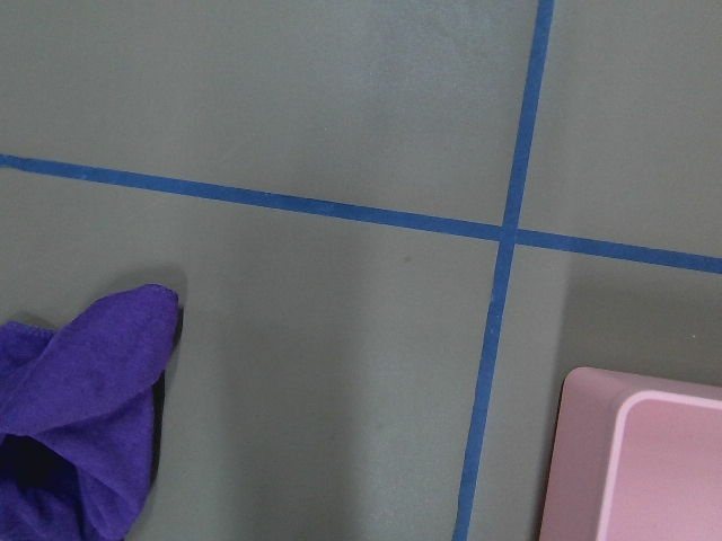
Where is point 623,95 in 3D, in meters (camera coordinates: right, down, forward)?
(0.166, -0.111, 0.332)

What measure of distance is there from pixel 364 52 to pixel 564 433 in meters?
0.27

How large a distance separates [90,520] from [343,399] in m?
0.18

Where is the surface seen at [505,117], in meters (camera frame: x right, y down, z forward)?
(0.093, -0.098, 0.337)

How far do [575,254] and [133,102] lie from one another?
1.019 feet

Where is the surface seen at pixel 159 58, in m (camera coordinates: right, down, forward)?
(-0.137, -0.142, 0.351)

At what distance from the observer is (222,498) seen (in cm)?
35.5

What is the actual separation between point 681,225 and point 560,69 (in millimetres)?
127

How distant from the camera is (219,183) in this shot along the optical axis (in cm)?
35.0

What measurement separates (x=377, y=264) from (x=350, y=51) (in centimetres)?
14.1

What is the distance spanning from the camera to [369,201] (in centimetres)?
34.4

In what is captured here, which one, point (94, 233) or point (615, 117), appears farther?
point (94, 233)

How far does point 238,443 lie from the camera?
35.3 cm

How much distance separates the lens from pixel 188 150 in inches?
13.81

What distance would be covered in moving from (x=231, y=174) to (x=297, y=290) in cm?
8.9

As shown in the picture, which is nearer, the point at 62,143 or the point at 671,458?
the point at 671,458

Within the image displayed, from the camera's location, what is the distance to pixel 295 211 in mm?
347

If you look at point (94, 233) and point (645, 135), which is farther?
point (94, 233)

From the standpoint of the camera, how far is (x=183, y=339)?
35.5 cm

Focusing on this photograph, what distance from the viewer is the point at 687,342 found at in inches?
13.11

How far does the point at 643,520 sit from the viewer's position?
0.33m
